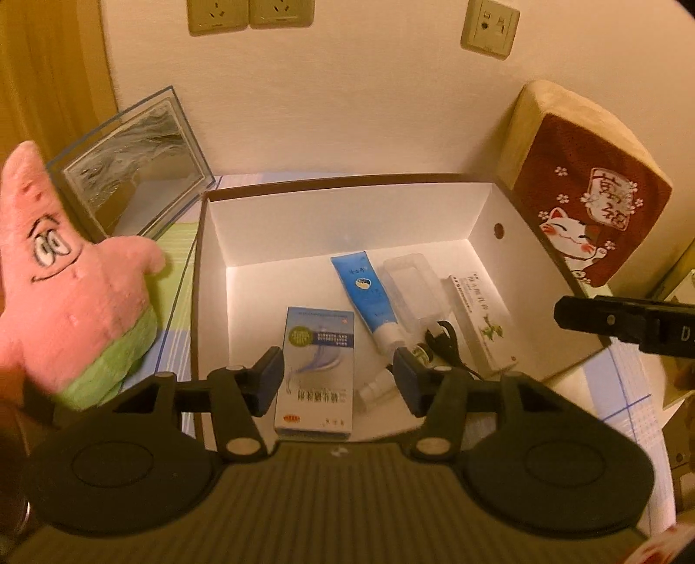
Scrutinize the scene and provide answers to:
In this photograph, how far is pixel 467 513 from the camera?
0.040 meters

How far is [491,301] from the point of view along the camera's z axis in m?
0.380

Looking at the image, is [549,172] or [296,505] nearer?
[296,505]

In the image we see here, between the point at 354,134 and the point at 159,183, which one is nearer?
the point at 159,183

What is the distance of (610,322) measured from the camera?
12.0 cm

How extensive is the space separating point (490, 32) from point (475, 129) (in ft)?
0.576

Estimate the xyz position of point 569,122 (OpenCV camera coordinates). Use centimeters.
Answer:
(26.8, -17.8, 27.4)

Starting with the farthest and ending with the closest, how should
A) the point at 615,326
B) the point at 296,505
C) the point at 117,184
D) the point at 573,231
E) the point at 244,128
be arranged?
the point at 244,128 → the point at 573,231 → the point at 117,184 → the point at 615,326 → the point at 296,505

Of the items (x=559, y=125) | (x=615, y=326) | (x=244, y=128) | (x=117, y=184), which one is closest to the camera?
(x=615, y=326)

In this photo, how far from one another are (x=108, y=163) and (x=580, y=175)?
0.586 m

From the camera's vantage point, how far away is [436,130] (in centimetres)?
47.4

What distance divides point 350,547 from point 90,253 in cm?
29.8

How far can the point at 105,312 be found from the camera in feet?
0.693

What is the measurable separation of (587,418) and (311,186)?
303mm

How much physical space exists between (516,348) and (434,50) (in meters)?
0.418

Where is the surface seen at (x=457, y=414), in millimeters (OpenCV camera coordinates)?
(29, 34, 71)

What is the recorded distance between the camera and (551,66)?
36.4cm

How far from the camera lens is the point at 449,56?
374 millimetres

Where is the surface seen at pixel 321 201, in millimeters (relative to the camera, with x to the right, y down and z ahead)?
(-19, -78, 334)

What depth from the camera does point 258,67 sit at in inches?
14.74

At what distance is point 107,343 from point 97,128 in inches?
10.44

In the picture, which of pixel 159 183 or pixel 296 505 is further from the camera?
pixel 159 183

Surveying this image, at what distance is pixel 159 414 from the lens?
66mm
